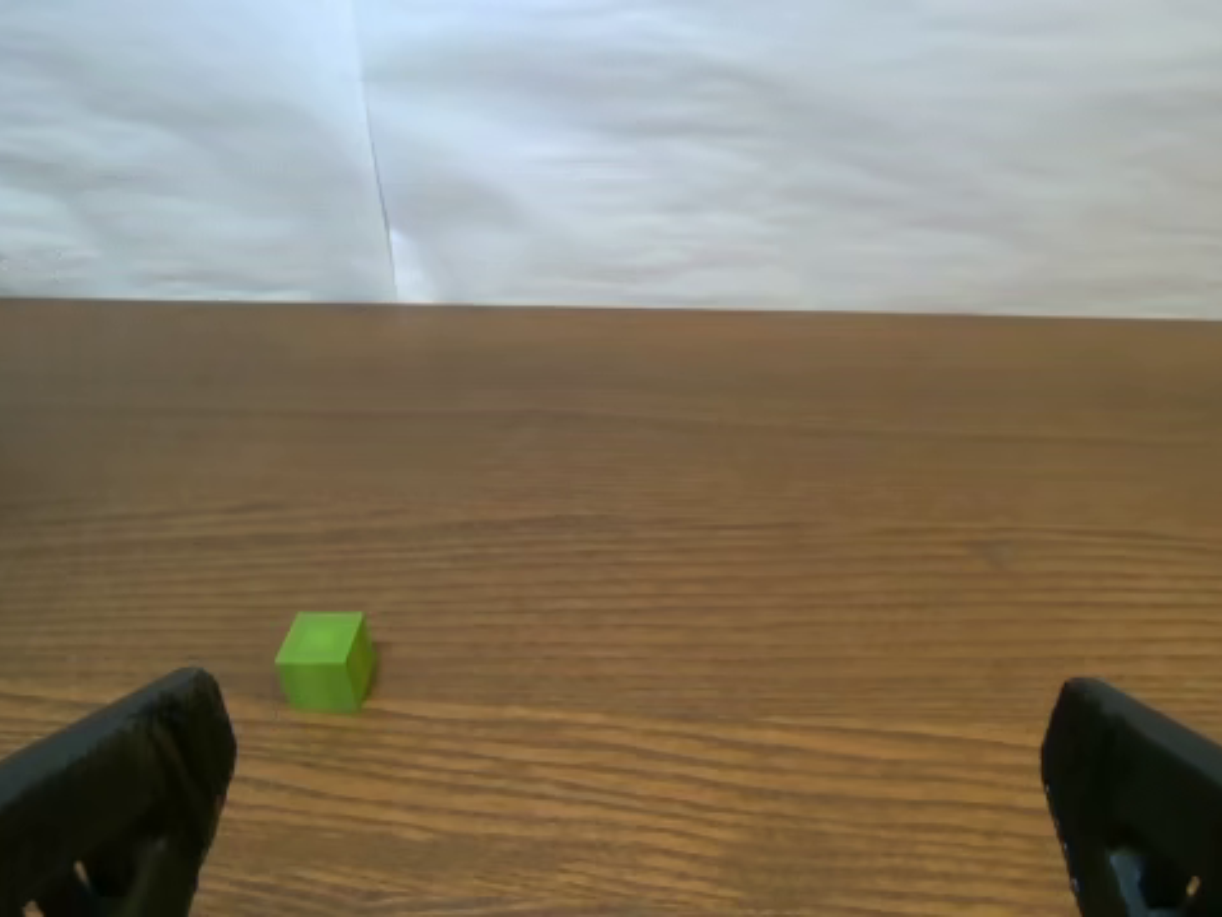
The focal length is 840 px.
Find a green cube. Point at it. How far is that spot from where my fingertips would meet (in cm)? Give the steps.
Where the fingertips would meet: at (635, 724), depth ≈ 9.9 cm
Green cube: at (327, 653), depth ≈ 31.0 cm
Forward = object depth − fingertip depth = 31.0 − 9.9 = 21.1 cm
Right of the fingertips ≈ -11.4 cm
Down from the fingertips ≈ 3.9 cm
Straight-line distance = √(forward² + right² + down²) = √(21.1² + (-11.4)² + 3.9²) = 24.3 cm
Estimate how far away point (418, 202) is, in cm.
60.5
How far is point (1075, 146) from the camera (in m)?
0.552
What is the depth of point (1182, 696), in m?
0.317
